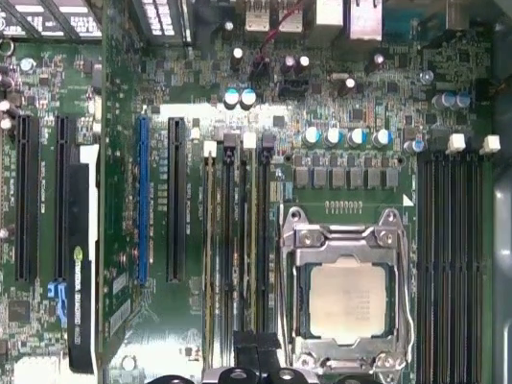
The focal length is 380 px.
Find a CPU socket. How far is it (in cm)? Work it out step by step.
Location: (348, 284)
Opposite edges: (290, 300), (408, 292)
Span in the image = √((408 - 290)² + (300 - 292)²) = 118 px
True span ≈ 6.9 cm
Distance = focal length × true span / span in the image = 380 × 6.9 / 118 = 22.2 cm
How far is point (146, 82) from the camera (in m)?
0.215
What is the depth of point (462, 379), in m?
0.216
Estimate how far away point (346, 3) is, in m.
0.194
